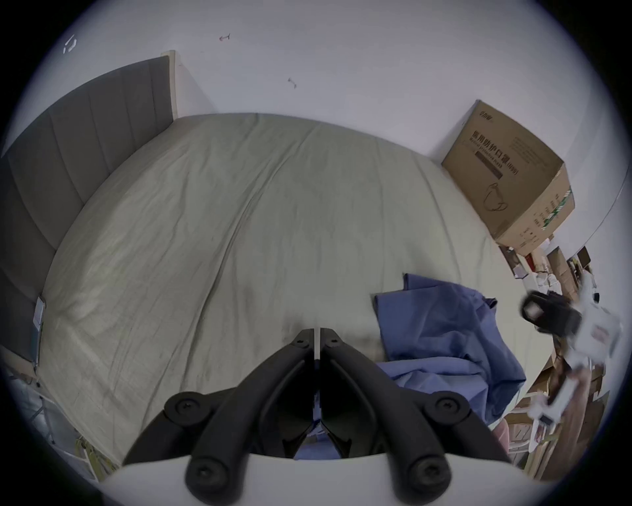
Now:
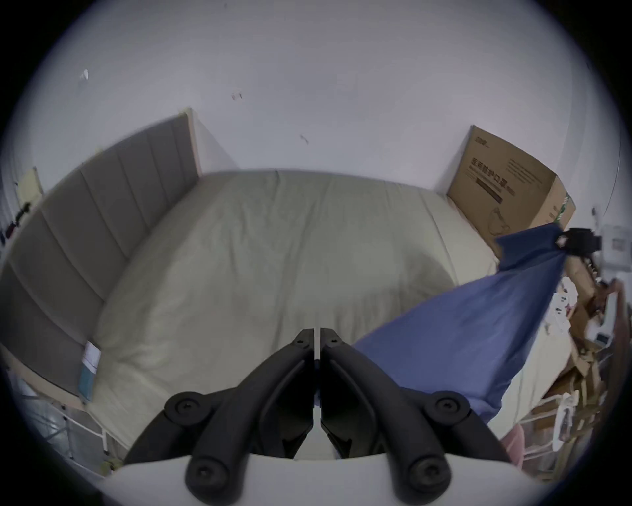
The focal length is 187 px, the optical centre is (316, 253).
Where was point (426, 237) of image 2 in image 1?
[419, 194]
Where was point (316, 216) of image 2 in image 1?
[293, 154]
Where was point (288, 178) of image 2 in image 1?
[268, 121]
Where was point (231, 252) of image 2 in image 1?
[186, 184]
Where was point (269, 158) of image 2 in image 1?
[251, 101]
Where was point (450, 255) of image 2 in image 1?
[445, 218]
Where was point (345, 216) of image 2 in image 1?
[328, 158]
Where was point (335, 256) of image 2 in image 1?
[310, 194]
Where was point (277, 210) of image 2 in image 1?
[249, 146]
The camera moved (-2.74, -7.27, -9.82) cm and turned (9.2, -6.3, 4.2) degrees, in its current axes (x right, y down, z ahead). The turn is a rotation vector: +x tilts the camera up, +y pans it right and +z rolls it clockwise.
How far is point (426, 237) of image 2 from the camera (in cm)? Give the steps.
Same point in image 1: (419, 194)
Lens distortion: too large to triangulate
Depth by eye ≈ 62.1 cm
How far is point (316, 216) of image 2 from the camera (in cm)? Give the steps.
Same point in image 1: (293, 154)
Lens distortion: too large to triangulate
Depth by eye ≈ 63.1 cm
